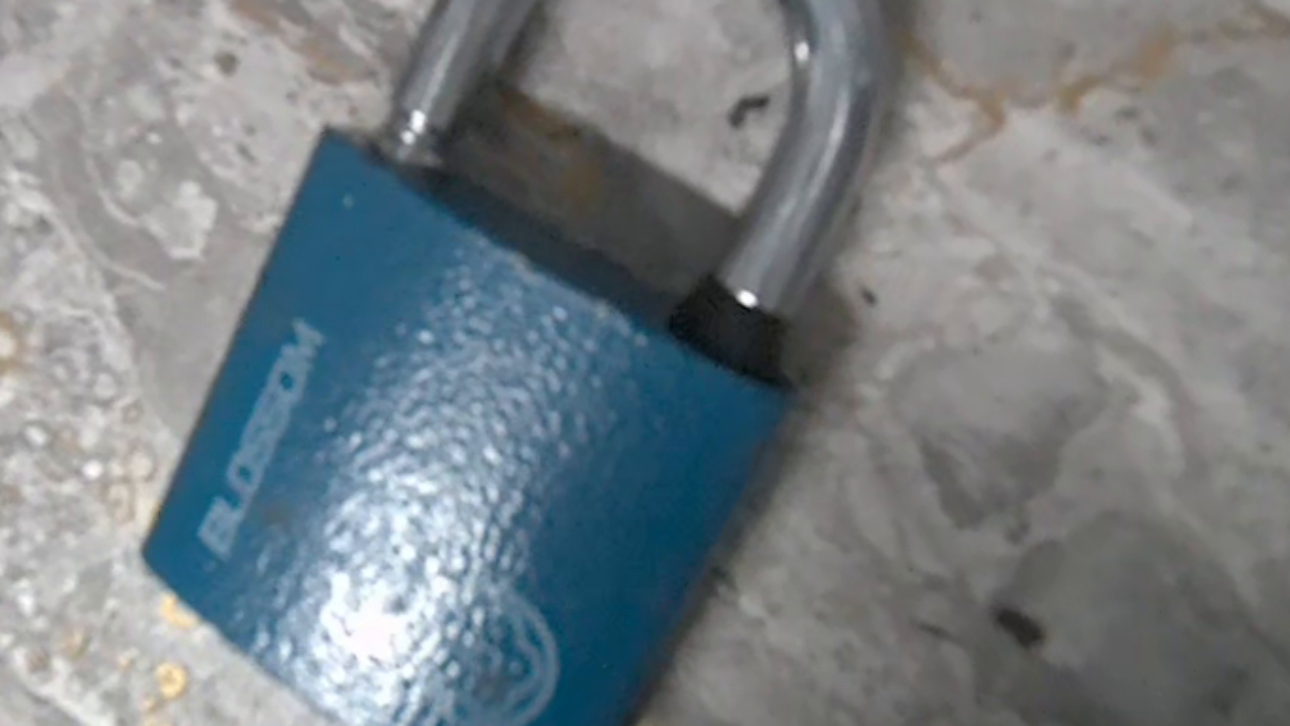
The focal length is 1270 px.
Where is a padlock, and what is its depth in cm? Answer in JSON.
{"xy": [478, 445], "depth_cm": 8.5}
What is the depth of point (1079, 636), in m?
0.090
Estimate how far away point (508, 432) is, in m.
0.085
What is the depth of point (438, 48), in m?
0.088
